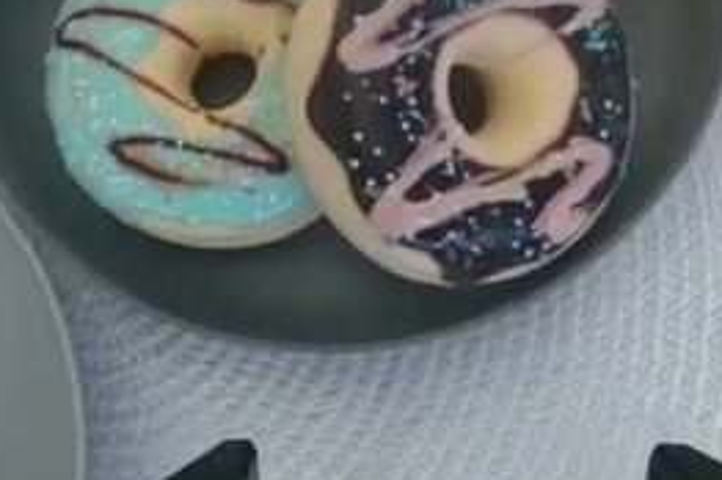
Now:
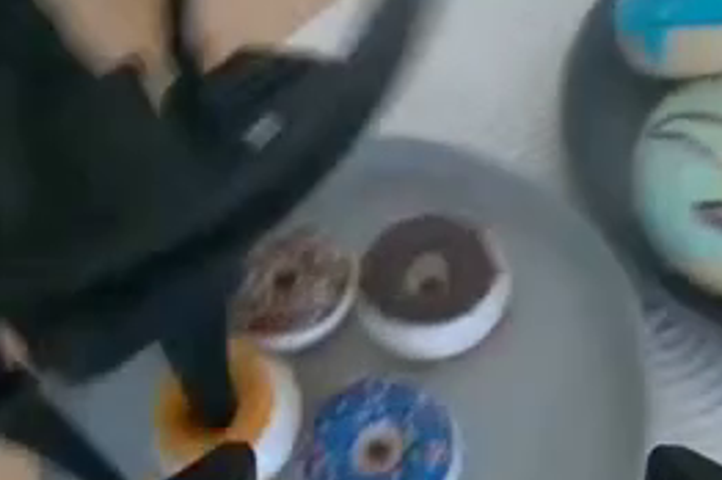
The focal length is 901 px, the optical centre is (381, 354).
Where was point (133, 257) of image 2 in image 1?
moved
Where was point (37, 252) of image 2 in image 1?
moved
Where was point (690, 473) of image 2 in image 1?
on the gripper
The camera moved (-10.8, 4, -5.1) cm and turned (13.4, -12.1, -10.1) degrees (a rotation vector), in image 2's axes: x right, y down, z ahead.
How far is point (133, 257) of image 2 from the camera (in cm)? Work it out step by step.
In image 1: it moved, so can't triangulate
Depth ~ 17.4 cm
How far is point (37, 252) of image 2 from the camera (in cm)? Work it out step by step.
In image 1: it moved, so can't triangulate
Depth ~ 17.4 cm
